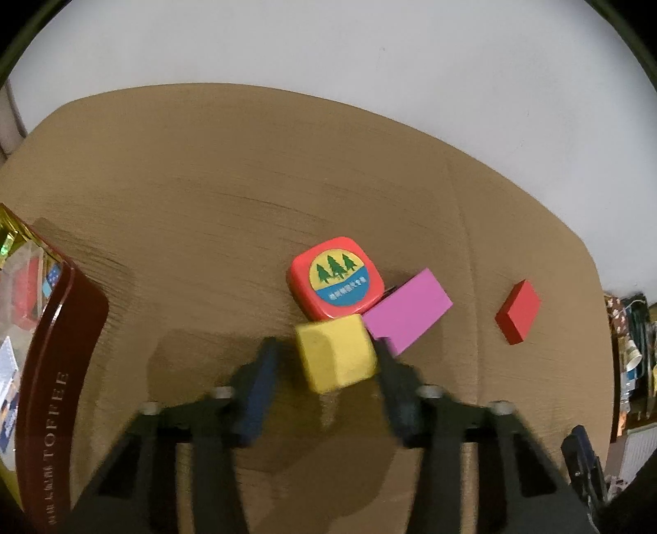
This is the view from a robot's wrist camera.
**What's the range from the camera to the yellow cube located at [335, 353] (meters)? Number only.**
0.114

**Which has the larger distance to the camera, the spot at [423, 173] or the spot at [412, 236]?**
spot at [423, 173]

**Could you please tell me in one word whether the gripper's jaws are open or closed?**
Open

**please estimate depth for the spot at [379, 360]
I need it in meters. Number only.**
0.100

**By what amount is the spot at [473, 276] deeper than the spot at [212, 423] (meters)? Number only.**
0.134

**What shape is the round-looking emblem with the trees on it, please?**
The emblem is a circle.

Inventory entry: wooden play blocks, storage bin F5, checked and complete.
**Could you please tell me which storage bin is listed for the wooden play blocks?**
Storage bin F5

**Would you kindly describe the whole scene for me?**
A black two-fingered gripper reaches over a brown cardboard surface with a rounded edge, where a few colourful blocks and a red item with a tree design are lying. A dark brown container with assorted items inside sits at the left, and there is a pale surface beyond the cardboard. Some clutter is visible at the right edge.

